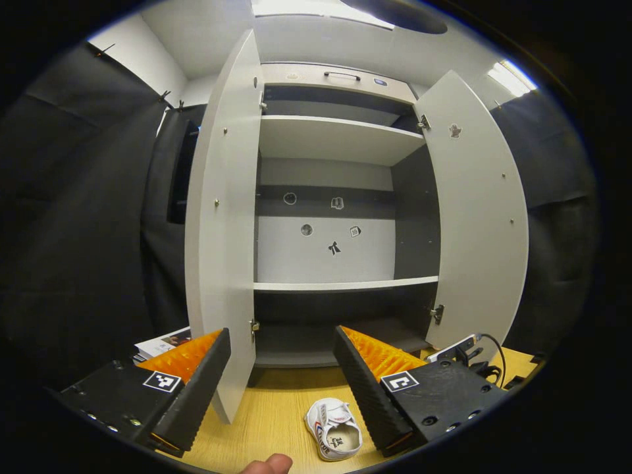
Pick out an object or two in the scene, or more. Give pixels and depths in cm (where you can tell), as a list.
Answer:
- cabinet (330, 286): 41.6 cm
- white shoe (334, 427)

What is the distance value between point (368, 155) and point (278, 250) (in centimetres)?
46.5

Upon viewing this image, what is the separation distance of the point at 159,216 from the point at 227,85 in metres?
0.743

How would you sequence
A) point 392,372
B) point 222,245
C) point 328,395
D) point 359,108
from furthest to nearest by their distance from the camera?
point 359,108
point 328,395
point 222,245
point 392,372

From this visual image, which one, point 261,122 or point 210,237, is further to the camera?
point 261,122

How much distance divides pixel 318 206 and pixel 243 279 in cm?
40.9

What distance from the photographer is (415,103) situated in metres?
0.507

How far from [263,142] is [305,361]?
657mm

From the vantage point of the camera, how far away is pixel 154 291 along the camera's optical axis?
2.168 feet

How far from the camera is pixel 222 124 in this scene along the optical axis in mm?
184

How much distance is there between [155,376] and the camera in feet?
0.172

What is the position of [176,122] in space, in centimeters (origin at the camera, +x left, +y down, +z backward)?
(71.3, -70.7, -77.9)

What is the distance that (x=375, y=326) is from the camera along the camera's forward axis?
586 millimetres

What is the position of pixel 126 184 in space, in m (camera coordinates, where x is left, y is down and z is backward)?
(0.741, -0.246, -0.555)

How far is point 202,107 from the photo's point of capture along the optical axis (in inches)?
33.41

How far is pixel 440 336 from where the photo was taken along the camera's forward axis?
0.410 m

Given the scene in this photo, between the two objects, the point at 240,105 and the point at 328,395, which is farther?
the point at 328,395

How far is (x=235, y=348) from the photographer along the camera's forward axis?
9.40 inches
